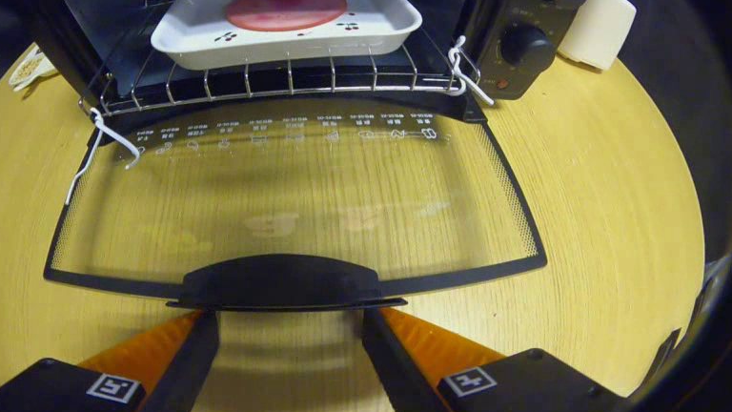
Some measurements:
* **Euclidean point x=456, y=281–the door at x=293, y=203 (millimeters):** 114
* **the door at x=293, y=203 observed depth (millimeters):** 186
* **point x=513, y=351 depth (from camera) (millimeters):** 164
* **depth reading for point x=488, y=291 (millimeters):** 179
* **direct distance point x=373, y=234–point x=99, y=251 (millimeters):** 187
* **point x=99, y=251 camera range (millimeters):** 155
